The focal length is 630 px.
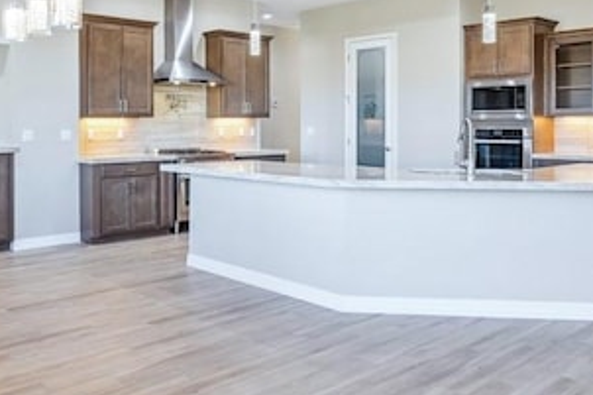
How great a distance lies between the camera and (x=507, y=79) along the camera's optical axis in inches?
287

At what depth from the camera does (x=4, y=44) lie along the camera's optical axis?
5.74m

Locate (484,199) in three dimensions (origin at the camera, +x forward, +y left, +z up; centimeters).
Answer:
(437, -117, 1)

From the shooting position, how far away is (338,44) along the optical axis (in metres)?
8.59

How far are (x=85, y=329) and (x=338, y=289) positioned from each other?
1.67 m

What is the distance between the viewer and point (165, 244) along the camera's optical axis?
6.38 m

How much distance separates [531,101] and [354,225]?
3.76 m

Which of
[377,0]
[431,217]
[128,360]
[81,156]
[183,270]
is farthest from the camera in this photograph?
[377,0]

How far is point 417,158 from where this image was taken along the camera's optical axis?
802 centimetres

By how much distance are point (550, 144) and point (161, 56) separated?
453 centimetres

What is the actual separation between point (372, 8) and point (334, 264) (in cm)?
480

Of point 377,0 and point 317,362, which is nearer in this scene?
point 317,362

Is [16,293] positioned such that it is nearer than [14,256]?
Yes

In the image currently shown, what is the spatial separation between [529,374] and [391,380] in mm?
709

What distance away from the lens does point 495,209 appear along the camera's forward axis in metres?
4.39

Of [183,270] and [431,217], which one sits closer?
[431,217]

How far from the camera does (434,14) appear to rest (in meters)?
7.64

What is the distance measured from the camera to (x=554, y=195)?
4.38m

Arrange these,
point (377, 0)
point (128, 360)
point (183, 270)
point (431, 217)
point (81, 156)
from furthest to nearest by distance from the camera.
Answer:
point (377, 0) → point (81, 156) → point (183, 270) → point (431, 217) → point (128, 360)

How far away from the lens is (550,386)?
340cm

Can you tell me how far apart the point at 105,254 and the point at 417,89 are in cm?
427

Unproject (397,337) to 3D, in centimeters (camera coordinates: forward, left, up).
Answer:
(395, -55, -79)

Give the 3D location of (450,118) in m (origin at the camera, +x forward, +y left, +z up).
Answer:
(7.68, -1.74, 0.94)
